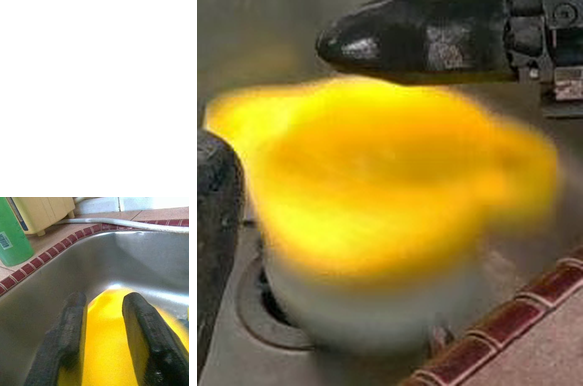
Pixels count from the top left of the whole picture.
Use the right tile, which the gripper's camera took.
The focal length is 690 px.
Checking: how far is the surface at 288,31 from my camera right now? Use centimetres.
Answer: 47.7
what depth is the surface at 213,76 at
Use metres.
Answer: 0.457
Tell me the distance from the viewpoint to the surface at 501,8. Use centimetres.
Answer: 19.9
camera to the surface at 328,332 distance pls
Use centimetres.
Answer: 37.5
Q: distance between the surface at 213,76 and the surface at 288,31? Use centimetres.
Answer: 6.3
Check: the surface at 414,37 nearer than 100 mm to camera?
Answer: Nope.
